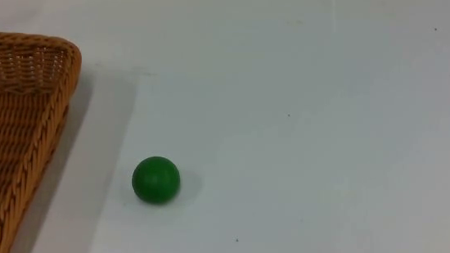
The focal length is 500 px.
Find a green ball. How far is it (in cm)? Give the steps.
Position in the image: (155, 180)
Edges: (132, 180), (180, 180)
Apparent span = 180 − 132 = 48 px
True span ≈ 4.4 cm
Distance from the camera = focal length × true span / apparent span = 500 × 4.4 / 48 = 45.8 cm
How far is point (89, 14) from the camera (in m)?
0.683
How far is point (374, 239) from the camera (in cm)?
45.3
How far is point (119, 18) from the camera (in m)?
0.678
